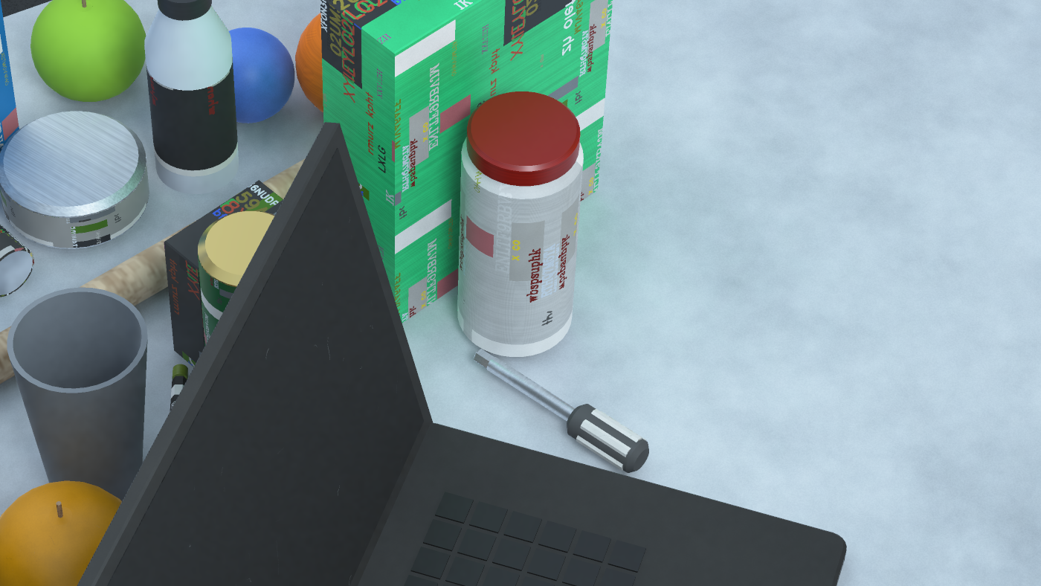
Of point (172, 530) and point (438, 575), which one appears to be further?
point (438, 575)

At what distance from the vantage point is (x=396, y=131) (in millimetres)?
1421

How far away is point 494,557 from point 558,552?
0.112ft

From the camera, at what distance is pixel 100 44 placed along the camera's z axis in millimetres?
1604

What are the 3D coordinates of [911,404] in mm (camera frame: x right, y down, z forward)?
(216, 62, 1513)

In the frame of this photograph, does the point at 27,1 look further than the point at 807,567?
Yes

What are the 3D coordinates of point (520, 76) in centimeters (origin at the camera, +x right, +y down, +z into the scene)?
(0.0, -11.7, 147.8)

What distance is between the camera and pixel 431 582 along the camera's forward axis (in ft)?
4.611

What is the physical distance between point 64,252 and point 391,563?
0.297 m

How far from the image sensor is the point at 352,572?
54.89 inches

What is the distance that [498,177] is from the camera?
4.656 ft

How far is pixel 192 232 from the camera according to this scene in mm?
1458

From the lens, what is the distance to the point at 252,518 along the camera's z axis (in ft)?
4.198

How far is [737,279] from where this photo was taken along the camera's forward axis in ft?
5.153

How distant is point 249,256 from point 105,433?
11.6 centimetres

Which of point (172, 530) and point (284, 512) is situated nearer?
point (172, 530)

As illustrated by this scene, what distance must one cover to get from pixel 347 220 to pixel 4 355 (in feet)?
0.809

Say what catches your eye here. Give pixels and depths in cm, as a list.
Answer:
- jar [519, 223]: 143.7 cm
- cup [80, 357]: 143.0 cm
